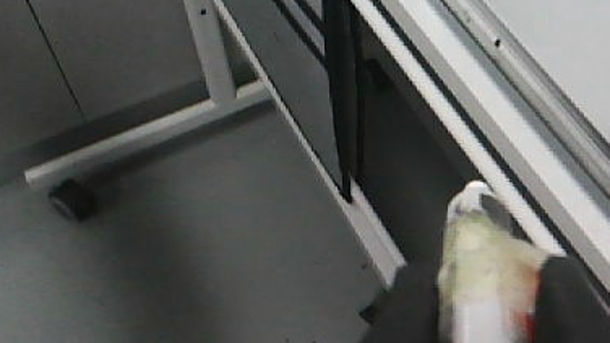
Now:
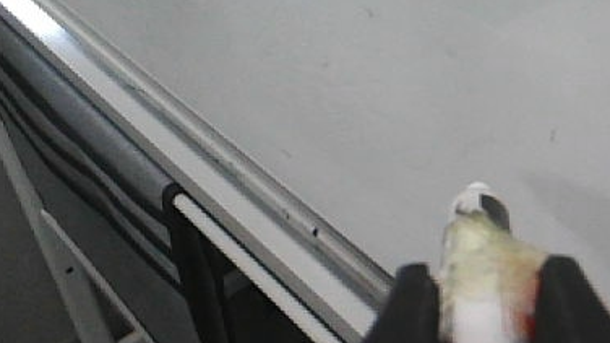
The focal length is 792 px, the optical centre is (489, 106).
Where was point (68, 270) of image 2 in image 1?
[202, 12]
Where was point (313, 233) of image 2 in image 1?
[495, 43]
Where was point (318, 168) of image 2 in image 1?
out of view
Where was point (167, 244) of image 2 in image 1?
[318, 13]
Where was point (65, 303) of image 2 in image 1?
[196, 41]
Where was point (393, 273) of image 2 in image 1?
[583, 108]
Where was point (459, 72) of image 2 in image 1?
out of view
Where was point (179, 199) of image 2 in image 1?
out of view
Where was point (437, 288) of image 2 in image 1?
on the gripper
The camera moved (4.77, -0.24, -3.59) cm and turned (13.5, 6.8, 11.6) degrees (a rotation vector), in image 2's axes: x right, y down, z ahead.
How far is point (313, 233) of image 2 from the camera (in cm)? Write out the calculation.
Same point in image 1: (495, 43)
Lens distortion: small
Corrected for the turn = (495, 43) rotated by (-13.5, -6.8, -11.6) degrees = (407, 240)
Shift in x = 407 - 313 = 94 px
Pixels from centre = 407 - 489 = -82 px
Depth = (focal length · move right - pixels from centre · move ahead) / shift = (792 · 4.77 - (-82) · (-3.59)) / 94 = (3777.84 - 294.38) / 94 = 3483.46 / 94 = 37.1 cm
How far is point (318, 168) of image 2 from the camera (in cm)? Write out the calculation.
Same point in image 1: out of view, so can't triangulate
Depth by eye ≈ 34.5 cm
